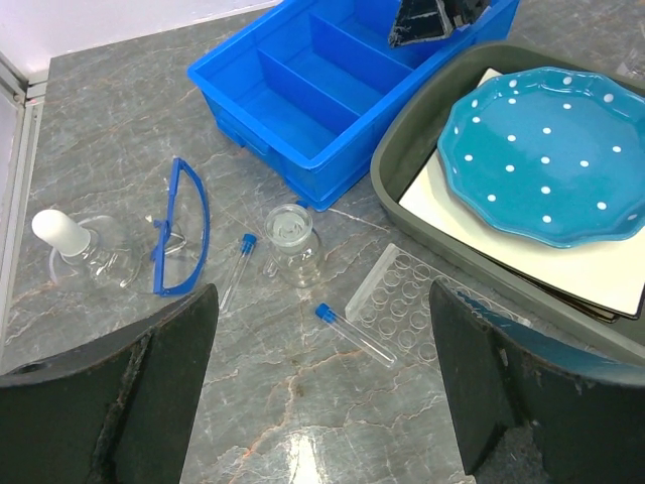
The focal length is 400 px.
Distance from the fingertips to the blue-capped vial at pixel x=352, y=333: 22 centimetres.
To be level with the white-capped bottle at pixel x=76, y=247, the gripper must still advance 14 centimetres.
The lateral move that lines the hand up with the white-capped bottle at pixel x=76, y=247 is 22 centimetres to the left.
